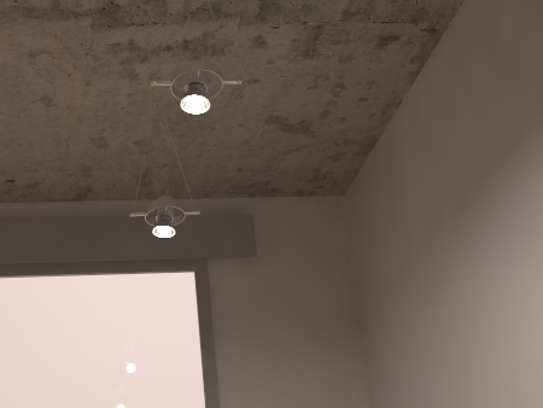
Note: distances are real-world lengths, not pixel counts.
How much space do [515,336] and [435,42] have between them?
40.9 inches

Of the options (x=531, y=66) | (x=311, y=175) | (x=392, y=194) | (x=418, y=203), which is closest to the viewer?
(x=531, y=66)

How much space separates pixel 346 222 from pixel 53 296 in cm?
125

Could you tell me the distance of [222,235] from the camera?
4.28 meters

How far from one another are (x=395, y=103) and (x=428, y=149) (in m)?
0.32

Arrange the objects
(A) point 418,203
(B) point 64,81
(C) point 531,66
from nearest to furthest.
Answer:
(C) point 531,66, (B) point 64,81, (A) point 418,203

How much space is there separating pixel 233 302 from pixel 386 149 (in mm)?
850

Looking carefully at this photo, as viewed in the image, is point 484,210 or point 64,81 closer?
point 484,210

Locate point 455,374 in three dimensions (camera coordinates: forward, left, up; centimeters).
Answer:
(332, -57, -53)

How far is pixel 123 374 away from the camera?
158 inches

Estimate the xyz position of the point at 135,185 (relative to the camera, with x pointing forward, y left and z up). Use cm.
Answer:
(420, 53, 7)

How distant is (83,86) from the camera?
347cm

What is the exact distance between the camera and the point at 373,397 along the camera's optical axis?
4128 millimetres

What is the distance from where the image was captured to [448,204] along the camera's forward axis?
3392 millimetres

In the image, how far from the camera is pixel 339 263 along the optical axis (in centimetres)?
439

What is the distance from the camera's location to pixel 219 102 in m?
3.67

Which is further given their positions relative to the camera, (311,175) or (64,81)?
(311,175)

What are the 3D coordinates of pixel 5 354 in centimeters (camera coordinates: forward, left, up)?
(396, 101, -57)

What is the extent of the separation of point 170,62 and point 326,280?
1.32 meters

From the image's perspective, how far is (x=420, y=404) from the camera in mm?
3618

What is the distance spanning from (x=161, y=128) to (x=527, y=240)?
146cm

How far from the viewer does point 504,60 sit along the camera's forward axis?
301 centimetres

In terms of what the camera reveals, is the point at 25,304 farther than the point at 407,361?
Yes
